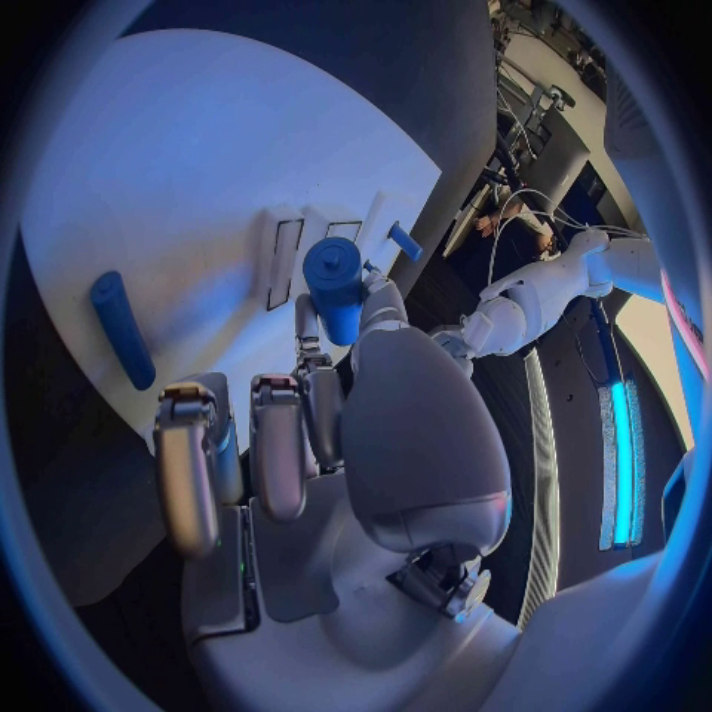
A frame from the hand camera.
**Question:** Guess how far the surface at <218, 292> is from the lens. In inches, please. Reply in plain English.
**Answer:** Measured from the camera, the surface at <218, 292> is 3.9 in away.

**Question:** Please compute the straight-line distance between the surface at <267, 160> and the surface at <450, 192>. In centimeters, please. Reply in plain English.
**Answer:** The distance separating the surface at <267, 160> and the surface at <450, 192> is roughly 40.8 cm.

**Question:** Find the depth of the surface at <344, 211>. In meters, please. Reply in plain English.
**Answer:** The z-distance from the camera to the surface at <344, 211> is 0.130 m.

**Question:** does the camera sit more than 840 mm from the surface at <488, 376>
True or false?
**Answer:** True

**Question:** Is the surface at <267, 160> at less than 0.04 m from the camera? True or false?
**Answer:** False

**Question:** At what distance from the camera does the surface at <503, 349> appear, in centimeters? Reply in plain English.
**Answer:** The surface at <503, 349> sits 29.8 cm from the camera.

